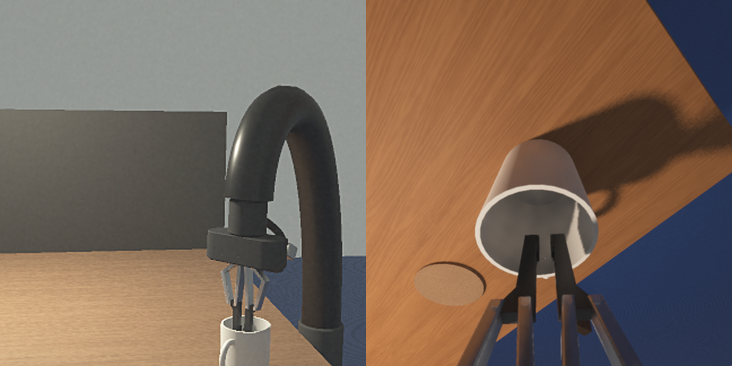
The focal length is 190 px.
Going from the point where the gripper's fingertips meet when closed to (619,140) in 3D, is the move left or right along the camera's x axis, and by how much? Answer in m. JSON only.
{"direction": "right", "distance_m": 0.076}

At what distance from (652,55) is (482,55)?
0.473ft

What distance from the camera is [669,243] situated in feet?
5.163

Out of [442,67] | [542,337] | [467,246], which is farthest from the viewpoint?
[542,337]

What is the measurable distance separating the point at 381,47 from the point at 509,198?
0.164 meters

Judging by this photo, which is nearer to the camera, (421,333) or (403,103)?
(403,103)

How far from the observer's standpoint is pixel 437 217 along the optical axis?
233 mm

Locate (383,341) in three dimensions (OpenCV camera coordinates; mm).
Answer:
(-320, 307, 366)

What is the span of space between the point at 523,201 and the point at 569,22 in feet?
0.562

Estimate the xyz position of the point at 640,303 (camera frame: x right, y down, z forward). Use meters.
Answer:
(0.956, 1.249, 1.973)

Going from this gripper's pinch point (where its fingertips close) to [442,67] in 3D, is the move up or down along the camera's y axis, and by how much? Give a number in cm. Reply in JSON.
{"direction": "up", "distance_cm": 14.2}

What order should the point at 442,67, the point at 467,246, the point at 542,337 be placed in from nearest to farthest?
the point at 442,67 < the point at 467,246 < the point at 542,337

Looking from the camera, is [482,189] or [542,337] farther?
[542,337]

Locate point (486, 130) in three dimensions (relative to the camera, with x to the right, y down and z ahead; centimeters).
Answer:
(-6.1, -5.2, 18.6)

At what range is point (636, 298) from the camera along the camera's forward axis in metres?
1.931

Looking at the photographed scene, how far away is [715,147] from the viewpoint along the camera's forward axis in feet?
0.668

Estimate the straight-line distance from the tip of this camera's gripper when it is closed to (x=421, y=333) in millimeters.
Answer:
396

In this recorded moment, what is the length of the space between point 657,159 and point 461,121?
20.7 centimetres

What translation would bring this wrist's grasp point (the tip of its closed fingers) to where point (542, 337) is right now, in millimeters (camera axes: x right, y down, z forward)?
(-78, 1777, 2084)

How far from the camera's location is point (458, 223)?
23.8 centimetres

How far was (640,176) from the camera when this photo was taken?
0.217 meters

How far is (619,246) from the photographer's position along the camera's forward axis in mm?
268

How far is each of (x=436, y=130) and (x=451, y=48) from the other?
0.236 ft

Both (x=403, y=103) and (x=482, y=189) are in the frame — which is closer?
(x=403, y=103)

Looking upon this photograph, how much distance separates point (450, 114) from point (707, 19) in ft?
4.279

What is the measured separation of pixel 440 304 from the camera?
12.45 inches

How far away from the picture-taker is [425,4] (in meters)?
0.141
